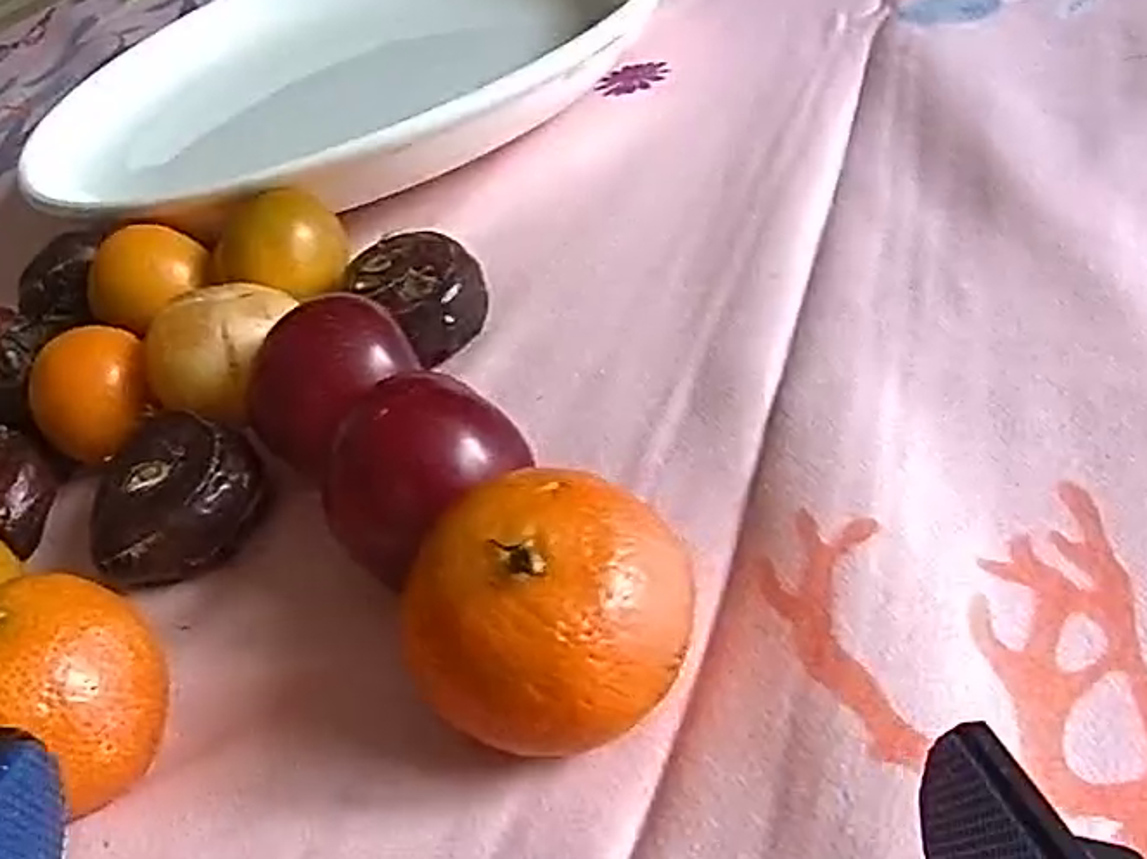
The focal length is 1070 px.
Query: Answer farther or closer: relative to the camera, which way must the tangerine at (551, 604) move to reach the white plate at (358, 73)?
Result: Farther.
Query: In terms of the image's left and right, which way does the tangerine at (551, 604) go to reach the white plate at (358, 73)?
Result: Left.
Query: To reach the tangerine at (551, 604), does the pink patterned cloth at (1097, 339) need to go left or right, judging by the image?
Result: Left.
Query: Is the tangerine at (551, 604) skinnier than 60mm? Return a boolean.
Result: True
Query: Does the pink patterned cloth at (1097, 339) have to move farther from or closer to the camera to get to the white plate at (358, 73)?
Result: Farther.
